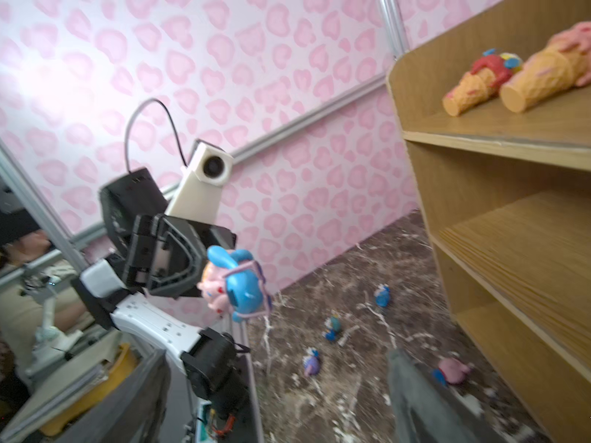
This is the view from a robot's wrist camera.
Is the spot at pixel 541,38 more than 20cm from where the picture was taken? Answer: Yes.
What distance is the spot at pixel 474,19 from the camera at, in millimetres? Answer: Around 300mm.
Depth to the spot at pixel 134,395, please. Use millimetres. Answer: Around 69mm.
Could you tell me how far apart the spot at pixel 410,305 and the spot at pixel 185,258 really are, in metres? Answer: Around 0.468m.
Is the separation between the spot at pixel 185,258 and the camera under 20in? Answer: Yes.
